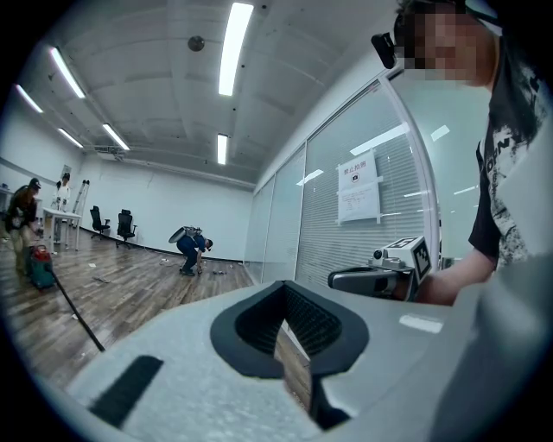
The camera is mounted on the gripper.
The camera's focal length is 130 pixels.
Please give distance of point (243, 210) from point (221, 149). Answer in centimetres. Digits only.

234.7

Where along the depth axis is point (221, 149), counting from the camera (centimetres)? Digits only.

264.3

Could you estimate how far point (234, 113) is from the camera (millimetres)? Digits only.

2467

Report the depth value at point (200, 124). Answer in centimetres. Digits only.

276.5

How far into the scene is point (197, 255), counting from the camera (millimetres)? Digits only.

2589

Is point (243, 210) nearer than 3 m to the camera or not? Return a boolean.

false

